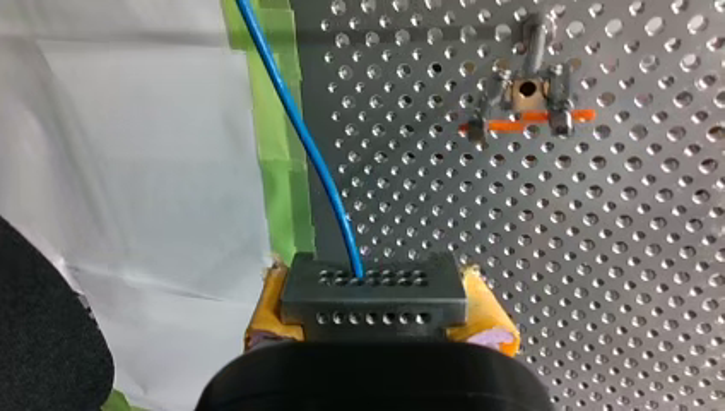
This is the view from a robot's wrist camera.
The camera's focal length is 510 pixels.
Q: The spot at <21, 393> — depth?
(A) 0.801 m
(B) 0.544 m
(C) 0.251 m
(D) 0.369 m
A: (B) 0.544 m
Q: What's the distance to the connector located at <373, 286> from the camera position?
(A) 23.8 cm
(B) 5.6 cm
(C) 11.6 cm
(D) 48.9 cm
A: (C) 11.6 cm
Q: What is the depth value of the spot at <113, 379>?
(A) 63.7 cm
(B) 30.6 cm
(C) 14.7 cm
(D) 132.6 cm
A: (A) 63.7 cm
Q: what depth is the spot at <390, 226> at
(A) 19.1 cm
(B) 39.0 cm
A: (B) 39.0 cm
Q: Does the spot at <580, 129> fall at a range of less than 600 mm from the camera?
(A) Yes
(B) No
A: (A) Yes
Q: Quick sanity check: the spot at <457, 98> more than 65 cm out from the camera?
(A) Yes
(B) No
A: (B) No
